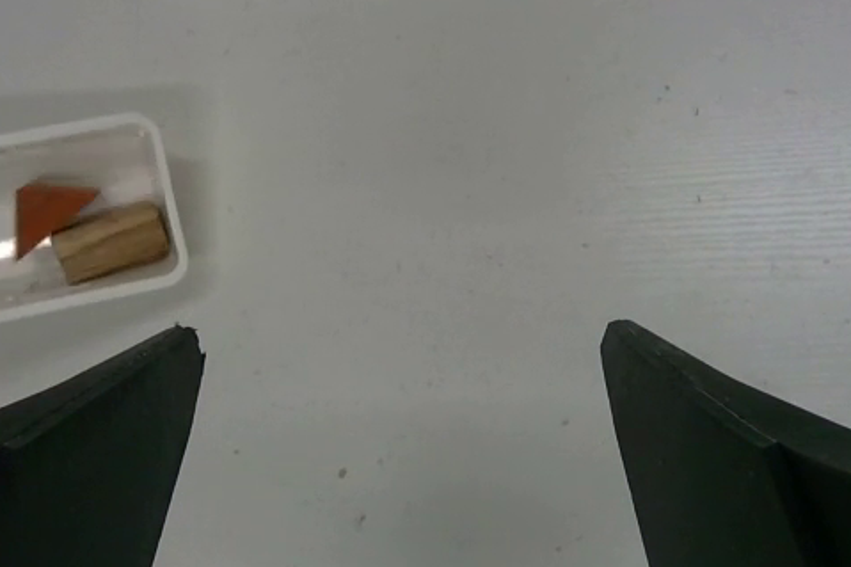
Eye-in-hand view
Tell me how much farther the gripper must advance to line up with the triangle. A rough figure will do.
234 millimetres
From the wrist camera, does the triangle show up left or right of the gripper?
Left
